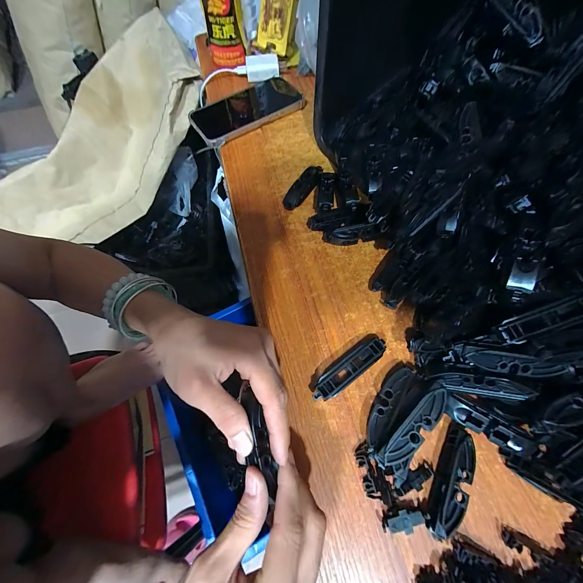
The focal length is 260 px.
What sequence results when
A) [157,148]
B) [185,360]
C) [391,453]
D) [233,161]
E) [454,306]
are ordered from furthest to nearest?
[157,148], [233,161], [454,306], [391,453], [185,360]

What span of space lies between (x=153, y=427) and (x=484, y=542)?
535 mm

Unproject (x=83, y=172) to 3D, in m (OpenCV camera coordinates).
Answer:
(-0.531, -0.303, 0.664)

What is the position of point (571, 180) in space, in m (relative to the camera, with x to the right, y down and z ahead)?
(0.214, -0.085, 0.198)

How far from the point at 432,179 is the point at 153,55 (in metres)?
0.706

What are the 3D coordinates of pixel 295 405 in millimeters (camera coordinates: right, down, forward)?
(4, 103, 236)

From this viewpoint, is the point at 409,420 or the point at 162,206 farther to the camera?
the point at 162,206

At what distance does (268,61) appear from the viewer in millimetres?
431

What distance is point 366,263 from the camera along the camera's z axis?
0.295 m

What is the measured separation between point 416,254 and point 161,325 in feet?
0.785

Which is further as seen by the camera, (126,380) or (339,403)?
(126,380)

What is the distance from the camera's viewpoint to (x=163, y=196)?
2.466ft

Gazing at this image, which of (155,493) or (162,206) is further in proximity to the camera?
(162,206)

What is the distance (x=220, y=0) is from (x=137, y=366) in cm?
56.8

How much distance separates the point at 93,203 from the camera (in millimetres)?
683

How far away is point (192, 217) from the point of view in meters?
0.759

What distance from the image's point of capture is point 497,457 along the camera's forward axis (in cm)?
21.5

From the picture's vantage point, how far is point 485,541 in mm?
193

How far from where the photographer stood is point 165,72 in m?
0.561

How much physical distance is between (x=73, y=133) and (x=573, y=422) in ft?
3.027

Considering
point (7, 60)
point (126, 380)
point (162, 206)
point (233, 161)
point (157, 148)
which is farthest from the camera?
point (7, 60)

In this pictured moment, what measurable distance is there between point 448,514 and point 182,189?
32.57 inches

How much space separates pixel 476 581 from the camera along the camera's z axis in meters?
0.177
